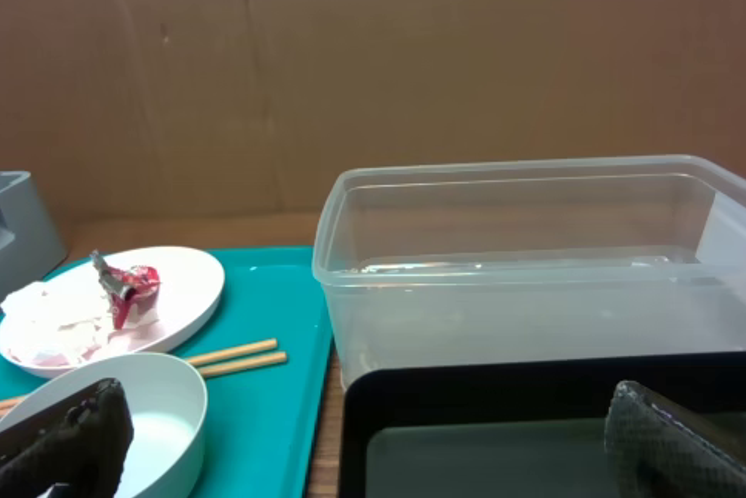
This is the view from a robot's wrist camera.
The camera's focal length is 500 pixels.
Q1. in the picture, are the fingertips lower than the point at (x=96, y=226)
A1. yes

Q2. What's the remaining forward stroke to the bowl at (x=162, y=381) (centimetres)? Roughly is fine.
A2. 18 centimetres

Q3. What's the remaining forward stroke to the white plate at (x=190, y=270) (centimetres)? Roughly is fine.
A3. 35 centimetres

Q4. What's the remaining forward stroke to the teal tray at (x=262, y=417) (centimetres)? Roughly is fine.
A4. 18 centimetres

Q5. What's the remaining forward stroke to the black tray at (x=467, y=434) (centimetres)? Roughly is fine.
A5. 15 centimetres

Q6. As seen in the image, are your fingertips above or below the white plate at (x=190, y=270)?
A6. below

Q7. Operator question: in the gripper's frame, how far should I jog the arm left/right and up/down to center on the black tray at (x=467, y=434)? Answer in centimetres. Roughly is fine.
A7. 6 centimetres right, 17 centimetres down

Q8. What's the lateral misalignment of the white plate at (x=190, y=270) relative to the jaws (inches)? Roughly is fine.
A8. 7 inches left

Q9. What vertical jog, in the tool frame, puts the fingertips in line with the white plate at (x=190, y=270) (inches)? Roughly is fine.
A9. 7 inches down

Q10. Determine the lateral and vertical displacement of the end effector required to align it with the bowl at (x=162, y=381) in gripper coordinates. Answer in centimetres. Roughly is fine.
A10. 13 centimetres left, 16 centimetres down

